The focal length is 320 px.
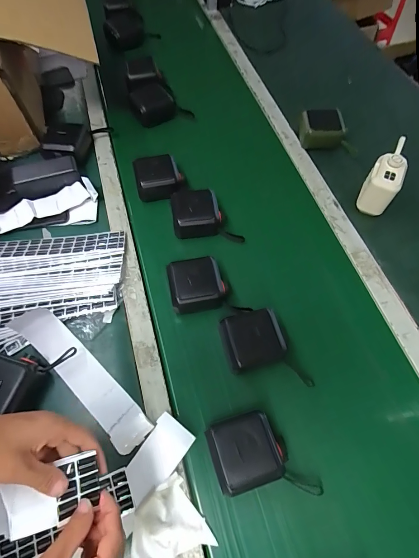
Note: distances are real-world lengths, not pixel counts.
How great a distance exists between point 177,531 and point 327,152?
770mm

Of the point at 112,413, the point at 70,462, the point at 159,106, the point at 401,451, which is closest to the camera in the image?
the point at 70,462

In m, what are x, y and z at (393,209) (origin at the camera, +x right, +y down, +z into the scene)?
(0.373, -0.142, 0.656)

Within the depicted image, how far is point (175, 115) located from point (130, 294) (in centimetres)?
50.5

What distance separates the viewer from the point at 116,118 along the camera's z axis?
0.810 m

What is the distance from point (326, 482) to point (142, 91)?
910mm

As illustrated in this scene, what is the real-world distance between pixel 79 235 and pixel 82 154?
0.703 feet

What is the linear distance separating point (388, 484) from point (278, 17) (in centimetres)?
137.7

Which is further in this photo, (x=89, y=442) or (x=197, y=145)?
(x=197, y=145)

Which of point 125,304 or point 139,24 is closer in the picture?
point 125,304

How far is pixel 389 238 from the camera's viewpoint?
64.0 centimetres

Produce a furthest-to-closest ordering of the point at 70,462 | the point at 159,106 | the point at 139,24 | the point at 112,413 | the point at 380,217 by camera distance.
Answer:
the point at 139,24, the point at 159,106, the point at 380,217, the point at 112,413, the point at 70,462

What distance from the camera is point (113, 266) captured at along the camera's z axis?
593 millimetres

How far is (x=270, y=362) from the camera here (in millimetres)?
517

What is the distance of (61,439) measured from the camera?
0.328 m

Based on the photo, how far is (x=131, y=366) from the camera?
1.714ft

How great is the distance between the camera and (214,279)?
555 mm

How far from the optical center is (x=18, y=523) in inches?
11.77

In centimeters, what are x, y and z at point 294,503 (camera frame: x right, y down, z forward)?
(14.3, 38.0, 54.4)

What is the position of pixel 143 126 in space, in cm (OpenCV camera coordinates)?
(-17.1, -39.2, 82.0)

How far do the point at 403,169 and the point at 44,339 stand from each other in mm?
716

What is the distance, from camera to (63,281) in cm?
57.5

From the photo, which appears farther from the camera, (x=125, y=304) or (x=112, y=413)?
(x=125, y=304)
